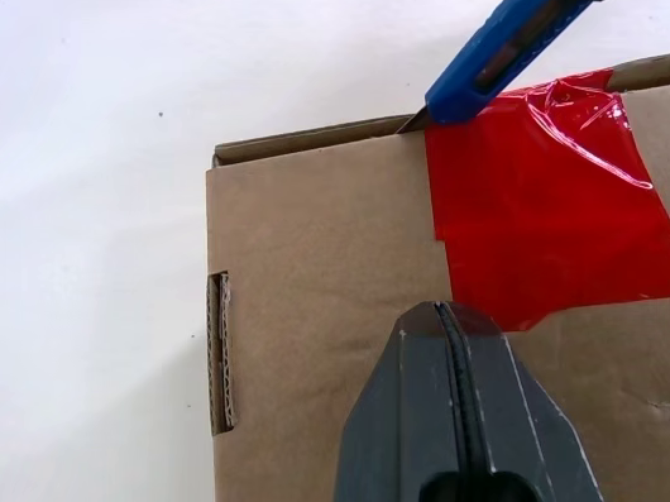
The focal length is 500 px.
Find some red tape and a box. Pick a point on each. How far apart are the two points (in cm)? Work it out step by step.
Red tape: at (551, 196), depth ≈ 11.0 cm
Box: at (316, 254), depth ≈ 11.1 cm
Difference across the image ≈ 5.3 cm
Depth difference = 11.1 − 11.0 = 0.1 cm
Total distance = √(difference across the image² + depth difference²) = √(5.3² + 0.1²) = 5.3 cm
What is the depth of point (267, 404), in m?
0.101
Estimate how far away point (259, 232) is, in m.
0.116
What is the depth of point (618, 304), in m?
0.101
